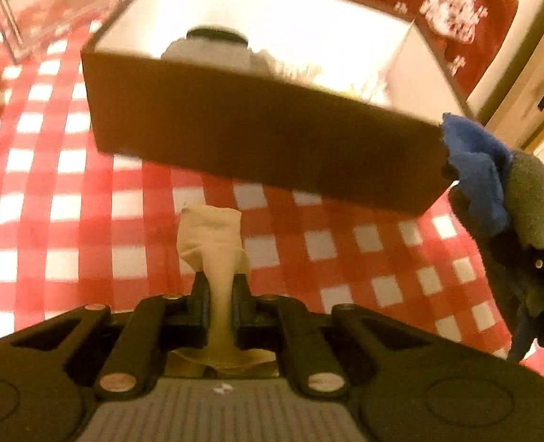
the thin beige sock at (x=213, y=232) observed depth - 6.4 inches
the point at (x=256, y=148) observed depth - 11.4 inches
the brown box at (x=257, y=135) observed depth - 10.9 inches
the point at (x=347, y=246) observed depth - 12.6 inches
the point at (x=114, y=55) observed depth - 8.4 inches
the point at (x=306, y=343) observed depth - 3.1 inches
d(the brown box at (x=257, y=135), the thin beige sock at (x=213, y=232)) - 5.5 inches
